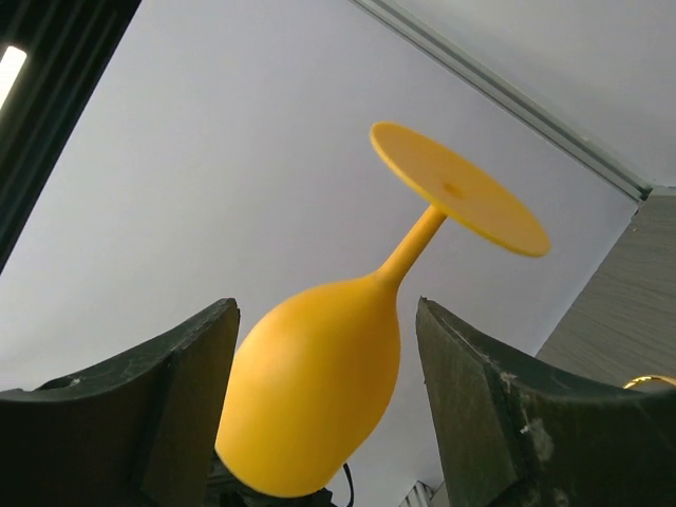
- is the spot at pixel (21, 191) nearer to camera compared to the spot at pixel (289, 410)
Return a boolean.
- False
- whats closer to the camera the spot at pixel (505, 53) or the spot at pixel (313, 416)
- The spot at pixel (313, 416), it seems.
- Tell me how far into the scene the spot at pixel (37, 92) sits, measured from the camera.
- 2307 millimeters, roughly.
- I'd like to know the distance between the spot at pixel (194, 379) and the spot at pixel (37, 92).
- It's about 2902 millimeters.
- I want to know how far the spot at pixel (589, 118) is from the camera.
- The depth is 665 millimeters.
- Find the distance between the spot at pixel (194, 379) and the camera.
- Roughly 103 millimeters from the viewpoint.
